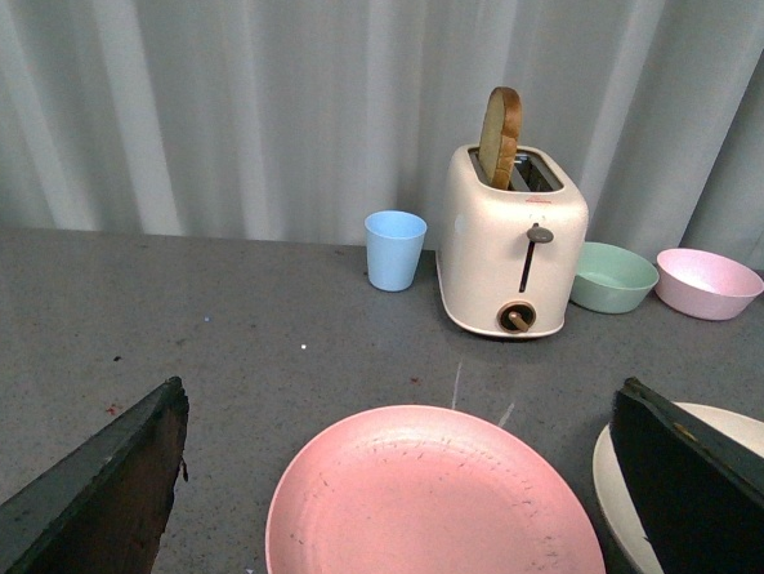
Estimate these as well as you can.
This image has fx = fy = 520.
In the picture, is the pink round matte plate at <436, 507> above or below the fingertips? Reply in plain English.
In the picture, the pink round matte plate at <436, 507> is below the fingertips.
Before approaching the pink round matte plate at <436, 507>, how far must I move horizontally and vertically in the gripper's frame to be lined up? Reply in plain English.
In the gripper's own frame, pointing the fingers straight at the pink round matte plate at <436, 507> calls for a shift of 0.058 m right and 0.279 m down.
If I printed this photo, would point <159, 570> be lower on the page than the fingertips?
Yes.
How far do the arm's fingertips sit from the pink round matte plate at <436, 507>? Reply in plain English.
Straight-line range from the fingertips to the pink round matte plate at <436, 507>: 0.339 m.
